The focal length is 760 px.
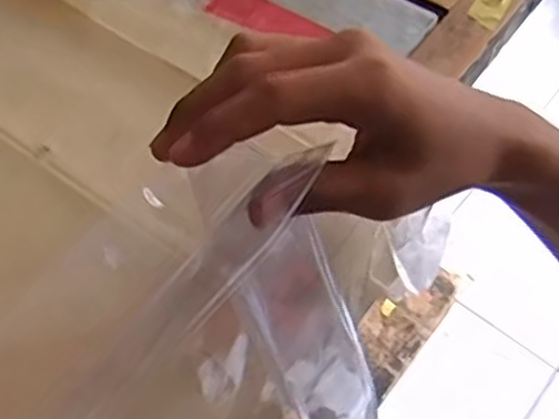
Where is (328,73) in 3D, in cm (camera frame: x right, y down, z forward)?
(1.8, -5.0, 27.7)

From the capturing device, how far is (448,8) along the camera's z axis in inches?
19.16

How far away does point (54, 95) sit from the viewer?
0.415m

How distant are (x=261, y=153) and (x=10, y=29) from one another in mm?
218

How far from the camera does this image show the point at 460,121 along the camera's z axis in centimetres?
30.6

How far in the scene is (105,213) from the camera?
1.207ft

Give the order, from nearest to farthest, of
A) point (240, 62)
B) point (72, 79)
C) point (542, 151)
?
point (240, 62) < point (542, 151) < point (72, 79)

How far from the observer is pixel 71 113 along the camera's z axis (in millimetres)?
407

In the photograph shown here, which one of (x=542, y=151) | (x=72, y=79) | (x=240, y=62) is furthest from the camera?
(x=72, y=79)

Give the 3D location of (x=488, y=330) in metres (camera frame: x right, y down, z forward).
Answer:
(0.386, 0.225, 1.445)

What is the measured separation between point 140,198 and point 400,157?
139mm

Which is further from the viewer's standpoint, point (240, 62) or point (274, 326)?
point (274, 326)

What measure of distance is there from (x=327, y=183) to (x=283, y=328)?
83 millimetres

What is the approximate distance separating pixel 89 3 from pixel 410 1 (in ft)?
0.665

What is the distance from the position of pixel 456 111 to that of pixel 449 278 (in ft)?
3.998

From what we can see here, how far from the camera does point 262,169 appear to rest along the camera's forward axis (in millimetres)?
312

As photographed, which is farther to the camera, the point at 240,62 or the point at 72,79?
the point at 72,79

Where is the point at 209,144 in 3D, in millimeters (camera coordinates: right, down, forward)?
(-26, -24, 275)

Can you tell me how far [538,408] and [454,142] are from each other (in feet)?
4.165

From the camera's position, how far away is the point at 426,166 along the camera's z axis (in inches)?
11.85

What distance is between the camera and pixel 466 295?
1460mm

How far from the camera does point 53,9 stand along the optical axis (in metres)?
0.455
